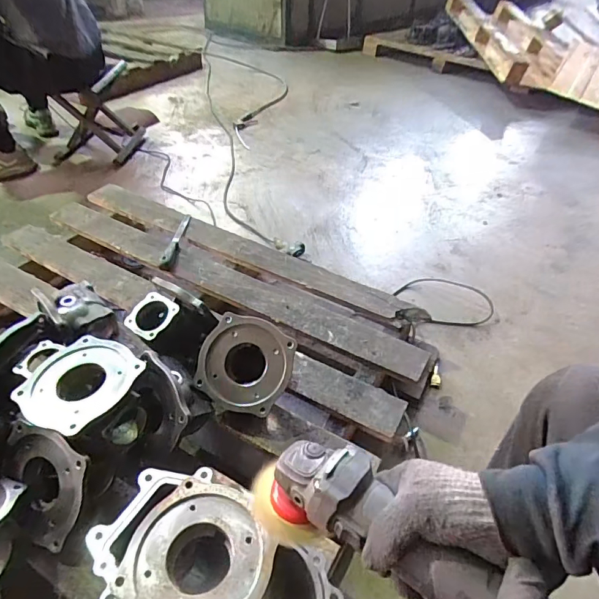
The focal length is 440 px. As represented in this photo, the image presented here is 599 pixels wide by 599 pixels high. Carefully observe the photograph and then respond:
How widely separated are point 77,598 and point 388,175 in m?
1.478

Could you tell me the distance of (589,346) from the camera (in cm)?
105.8

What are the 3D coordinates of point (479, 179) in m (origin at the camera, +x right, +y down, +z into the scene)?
(0.642, -0.426, 1.565)

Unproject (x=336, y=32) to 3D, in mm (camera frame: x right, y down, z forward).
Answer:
(198, -1426, 2347)

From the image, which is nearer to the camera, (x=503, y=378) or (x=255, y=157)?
(x=503, y=378)

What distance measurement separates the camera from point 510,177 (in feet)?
5.131

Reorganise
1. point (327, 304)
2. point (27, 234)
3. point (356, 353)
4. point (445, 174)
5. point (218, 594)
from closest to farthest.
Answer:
point (218, 594) → point (356, 353) → point (327, 304) → point (27, 234) → point (445, 174)

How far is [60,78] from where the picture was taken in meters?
1.640

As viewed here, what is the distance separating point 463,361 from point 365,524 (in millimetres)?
716

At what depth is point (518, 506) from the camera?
346mm

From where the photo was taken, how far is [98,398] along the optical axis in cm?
63.6

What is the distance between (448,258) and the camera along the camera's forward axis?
4.305ft

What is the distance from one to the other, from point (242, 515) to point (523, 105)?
6.627ft

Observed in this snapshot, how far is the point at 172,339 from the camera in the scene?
0.866 meters

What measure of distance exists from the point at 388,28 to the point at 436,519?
2544mm

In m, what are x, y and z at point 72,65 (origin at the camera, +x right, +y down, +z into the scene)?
(-0.862, -0.887, 1.672)

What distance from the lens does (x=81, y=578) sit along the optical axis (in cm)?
58.1

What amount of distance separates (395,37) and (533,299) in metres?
1.803

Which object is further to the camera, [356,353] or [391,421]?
[356,353]

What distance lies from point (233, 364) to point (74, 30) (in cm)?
162.3

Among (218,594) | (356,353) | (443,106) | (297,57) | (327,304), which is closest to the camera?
(218,594)

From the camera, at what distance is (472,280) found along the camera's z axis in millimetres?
1217

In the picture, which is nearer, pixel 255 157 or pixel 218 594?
pixel 218 594
